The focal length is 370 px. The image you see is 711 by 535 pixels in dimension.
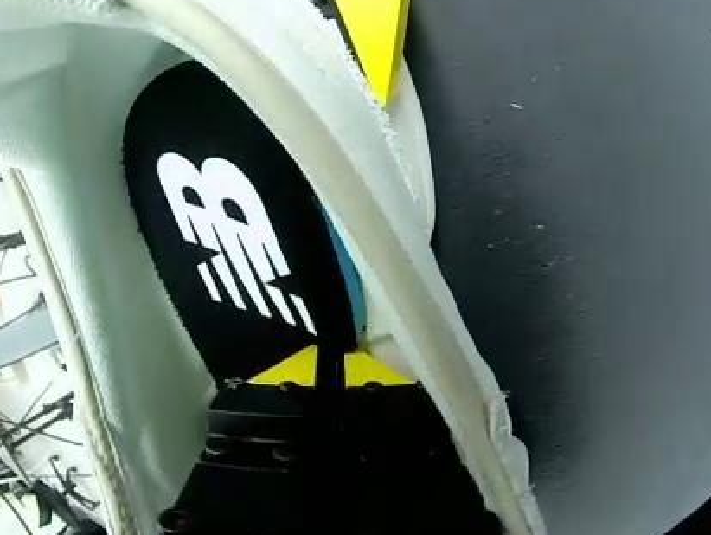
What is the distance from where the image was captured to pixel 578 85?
0.09m

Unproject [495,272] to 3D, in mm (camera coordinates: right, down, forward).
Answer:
(48, 3, 119)

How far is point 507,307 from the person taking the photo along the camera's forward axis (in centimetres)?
12.1

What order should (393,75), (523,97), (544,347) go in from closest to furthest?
(393,75) → (523,97) → (544,347)

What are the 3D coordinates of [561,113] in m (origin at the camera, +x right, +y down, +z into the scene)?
(0.068, -0.047, 0.098)

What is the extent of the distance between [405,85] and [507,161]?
4.1cm

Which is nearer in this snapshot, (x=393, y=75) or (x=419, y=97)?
(x=393, y=75)

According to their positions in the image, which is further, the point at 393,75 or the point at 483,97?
the point at 483,97

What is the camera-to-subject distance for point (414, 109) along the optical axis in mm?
102

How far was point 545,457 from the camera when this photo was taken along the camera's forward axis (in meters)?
0.14

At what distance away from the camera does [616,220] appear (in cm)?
10.3

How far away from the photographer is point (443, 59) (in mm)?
102

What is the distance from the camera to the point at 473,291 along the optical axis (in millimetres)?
122

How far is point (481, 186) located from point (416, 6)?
0.211 feet

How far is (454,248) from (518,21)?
80 mm

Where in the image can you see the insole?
[230, 243]

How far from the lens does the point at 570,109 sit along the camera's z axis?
9.6 centimetres

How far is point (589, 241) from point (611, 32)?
2.92 inches
